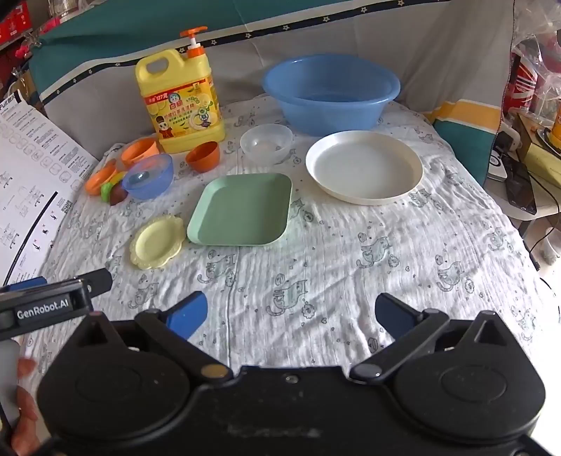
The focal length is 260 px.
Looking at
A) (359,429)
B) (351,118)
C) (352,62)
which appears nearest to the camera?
(359,429)

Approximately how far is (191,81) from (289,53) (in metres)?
0.263

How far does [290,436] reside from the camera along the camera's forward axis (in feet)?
0.124

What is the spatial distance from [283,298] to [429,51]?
63.0cm

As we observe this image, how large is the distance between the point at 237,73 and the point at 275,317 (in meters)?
0.563

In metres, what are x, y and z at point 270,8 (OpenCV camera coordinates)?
(-0.043, -0.480, 0.408)

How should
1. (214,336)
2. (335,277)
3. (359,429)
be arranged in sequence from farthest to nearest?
1. (335,277)
2. (214,336)
3. (359,429)

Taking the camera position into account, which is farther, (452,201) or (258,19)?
(258,19)

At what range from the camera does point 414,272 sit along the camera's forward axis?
10.82 inches

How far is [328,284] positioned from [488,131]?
455mm

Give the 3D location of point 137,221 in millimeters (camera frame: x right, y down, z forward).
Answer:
(-259, -17, 387)

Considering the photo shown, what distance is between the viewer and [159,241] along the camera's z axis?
35.4 cm

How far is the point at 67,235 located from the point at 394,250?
612 mm

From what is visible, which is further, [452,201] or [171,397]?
[452,201]

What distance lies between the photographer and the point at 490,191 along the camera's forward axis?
16.44 inches

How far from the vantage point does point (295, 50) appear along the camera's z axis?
1.690ft

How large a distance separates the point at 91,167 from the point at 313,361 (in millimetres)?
820

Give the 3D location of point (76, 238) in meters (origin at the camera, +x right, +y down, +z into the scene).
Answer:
(-0.429, 0.013, 0.394)

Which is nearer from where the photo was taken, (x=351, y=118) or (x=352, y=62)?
(x=351, y=118)

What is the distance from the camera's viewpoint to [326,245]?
1.037 feet

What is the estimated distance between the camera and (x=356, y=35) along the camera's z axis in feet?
1.527

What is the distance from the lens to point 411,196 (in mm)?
355

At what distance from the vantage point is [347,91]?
555 millimetres
